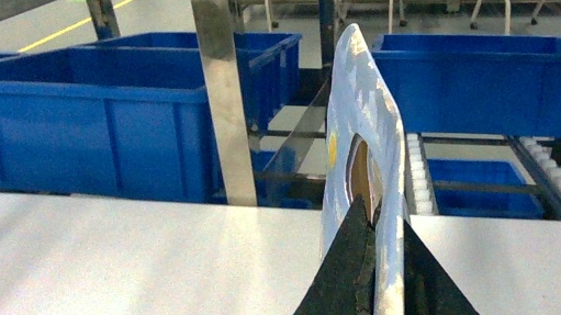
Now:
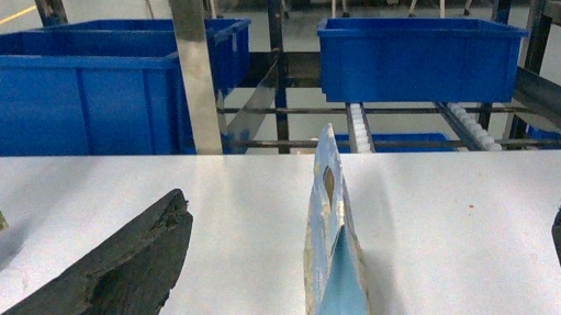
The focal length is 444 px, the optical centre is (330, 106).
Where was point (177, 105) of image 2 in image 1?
[211, 142]
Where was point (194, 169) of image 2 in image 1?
[223, 225]
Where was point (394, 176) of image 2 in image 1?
[463, 252]
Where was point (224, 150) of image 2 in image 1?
[259, 199]
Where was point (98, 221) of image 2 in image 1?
[107, 289]
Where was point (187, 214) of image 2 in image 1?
on the gripper
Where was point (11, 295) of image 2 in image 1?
out of view
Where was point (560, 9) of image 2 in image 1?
out of view
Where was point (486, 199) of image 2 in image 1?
out of view
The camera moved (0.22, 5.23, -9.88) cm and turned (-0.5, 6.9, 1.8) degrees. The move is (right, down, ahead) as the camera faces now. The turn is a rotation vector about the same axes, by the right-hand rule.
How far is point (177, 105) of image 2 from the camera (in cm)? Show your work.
In image 1: (211, 142)
Lens distortion: small
Without the rotation = (211, 142) rotated by (0.5, -6.9, -1.8) degrees = (153, 144)
Parallax in y = 144 - 105 = 39 px
Pixels from centre = 144 - 106 = 38 px
Depth = (focal length * move down - pixels from centre * move ahead) / parallax = (444 * 5.23 - 38 * (-9.88)) / 39 = (2322.12 - (-375.44)) / 39 = 2697.56 / 39 = 69.2 cm
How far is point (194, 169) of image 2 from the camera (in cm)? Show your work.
In image 1: (223, 225)
Lens distortion: small
Without the rotation = (223, 225) rotated by (0.5, -6.9, -1.8) degrees = (169, 229)
Parallax in y = 229 - 169 = 60 px
Pixels from centre = 229 - 106 = 123 px
Depth = (focal length * move down - pixels from centre * move ahead) / parallax = (444 * 5.23 - 123 * (-9.88)) / 60 = (2322.12 - (-1215.24)) / 60 = 3537.36 / 60 = 59.0 cm
